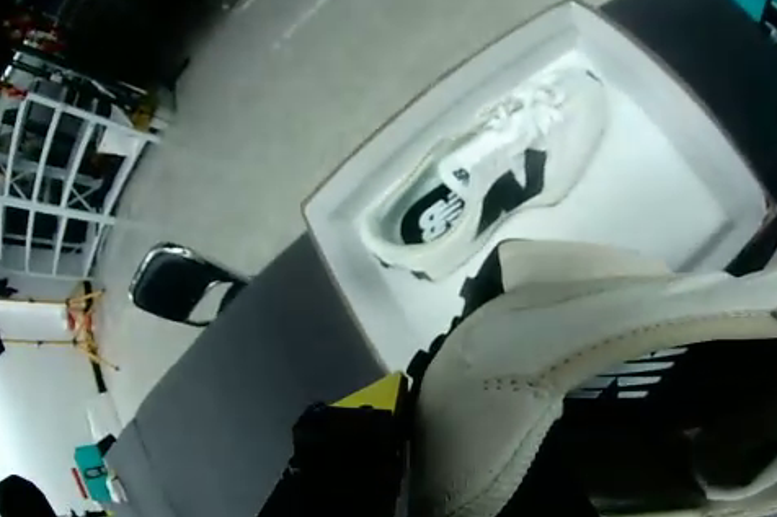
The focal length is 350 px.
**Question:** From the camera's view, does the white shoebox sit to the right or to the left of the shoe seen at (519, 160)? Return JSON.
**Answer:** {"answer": "right"}

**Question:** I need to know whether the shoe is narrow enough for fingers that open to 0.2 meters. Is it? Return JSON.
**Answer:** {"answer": true}

